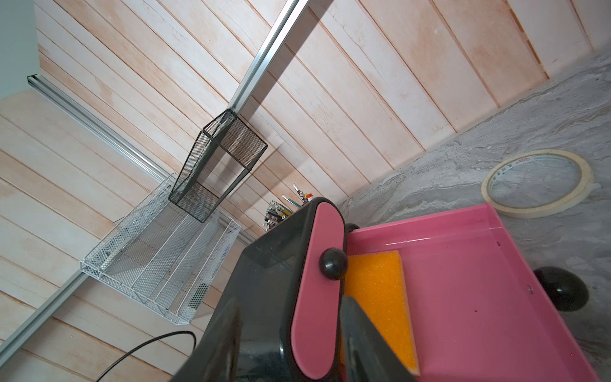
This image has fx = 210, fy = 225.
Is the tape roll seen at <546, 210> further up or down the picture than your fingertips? The tape roll seen at <546, 210> is further up in the picture.
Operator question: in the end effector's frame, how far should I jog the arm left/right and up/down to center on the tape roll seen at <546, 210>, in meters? In the gripper's own frame, pointing the fingers straight at the tape roll seen at <546, 210> calls for a shift of 0.277 m to the right and 0.037 m down.
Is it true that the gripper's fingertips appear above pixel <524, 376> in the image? Yep.
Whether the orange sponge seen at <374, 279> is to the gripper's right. yep
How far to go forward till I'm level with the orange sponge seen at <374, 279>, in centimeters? 12.3 cm from the fingertips.
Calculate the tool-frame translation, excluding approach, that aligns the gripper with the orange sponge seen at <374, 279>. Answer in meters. The in-plane displacement from the gripper axis to the orange sponge seen at <374, 279> amounts to 0.096 m to the right and 0.119 m down.
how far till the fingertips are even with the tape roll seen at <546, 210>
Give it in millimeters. Something like 139 mm.
